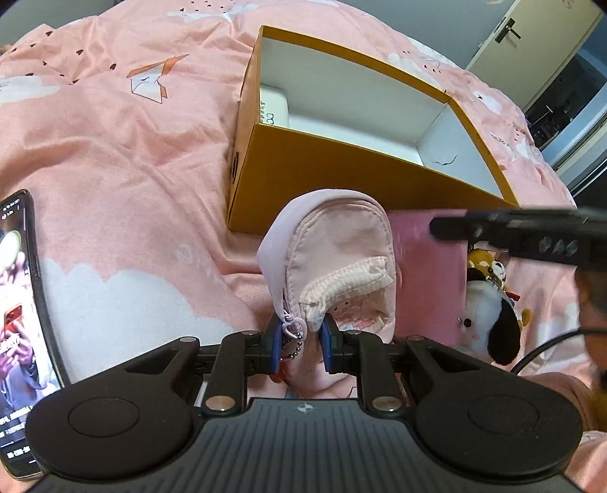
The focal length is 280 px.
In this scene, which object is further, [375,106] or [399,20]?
[399,20]

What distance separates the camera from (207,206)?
0.772 feet

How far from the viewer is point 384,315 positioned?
16.3 cm

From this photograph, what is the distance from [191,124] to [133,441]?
0.939ft

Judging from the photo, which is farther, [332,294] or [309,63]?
[309,63]

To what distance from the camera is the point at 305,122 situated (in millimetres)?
353

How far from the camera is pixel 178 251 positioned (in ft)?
0.533

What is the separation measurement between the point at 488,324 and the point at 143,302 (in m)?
0.251

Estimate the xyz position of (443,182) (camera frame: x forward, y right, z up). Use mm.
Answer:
(202, 111, 55)

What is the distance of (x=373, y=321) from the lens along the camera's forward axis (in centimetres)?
16.1

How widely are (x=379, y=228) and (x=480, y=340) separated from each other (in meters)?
0.150

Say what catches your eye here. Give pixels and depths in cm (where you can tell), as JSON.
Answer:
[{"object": "door", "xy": [531, 46]}, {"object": "lit phone", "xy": [19, 303]}, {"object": "black-and-white plush dog", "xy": [489, 306], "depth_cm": 20.4}, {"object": "pale pink zip pouch", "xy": [334, 243], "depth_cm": 14.3}]

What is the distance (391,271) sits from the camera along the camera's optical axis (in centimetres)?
15.8

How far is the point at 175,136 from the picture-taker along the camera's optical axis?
0.240m

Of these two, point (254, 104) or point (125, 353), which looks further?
point (254, 104)

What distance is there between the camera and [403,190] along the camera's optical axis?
0.209 meters

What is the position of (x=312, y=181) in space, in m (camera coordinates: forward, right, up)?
(0.193, 0.005, 0.050)

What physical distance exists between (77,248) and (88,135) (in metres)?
0.120
